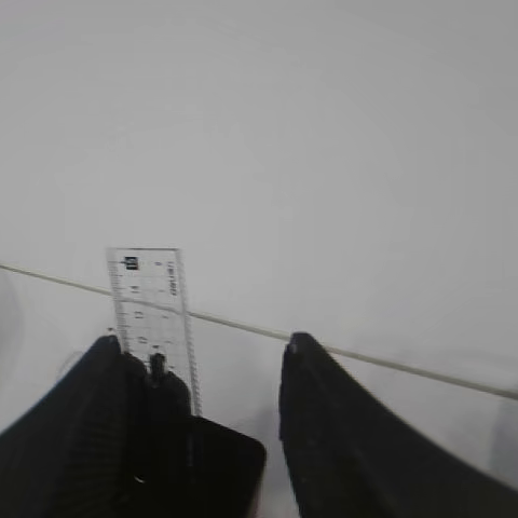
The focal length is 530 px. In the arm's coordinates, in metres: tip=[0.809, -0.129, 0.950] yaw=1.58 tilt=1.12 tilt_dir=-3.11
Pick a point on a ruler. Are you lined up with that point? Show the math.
Ruler: at (154, 319)
Where the gripper would land if lowered straight down: (205, 464)
Offset right in the picture ≈ -0.017 m
Offset up in the picture ≈ 0.038 m
Picture right, in the arm's axes = (cos(yaw), sin(yaw)) = (cos(1.58), sin(1.58)) = (-0.009, 1.000)
Picture up, in the arm's axes = (-sin(yaw), cos(yaw)) = (-1.000, -0.009)
Move = offset right × picture right + offset up × picture up = -0.017 × (-0.009, 1.000) + 0.038 × (-1.000, -0.009) = (-0.038, -0.017) m
Goal = tip + move = (0.809, -0.129) + (-0.038, -0.017) = (0.771, -0.146) m
Distance to move = √((-0.038)² + (-0.017)²) = 0.042 m
Lined up (within 0.02 m)? 0.042 ≥ 0.02, so no
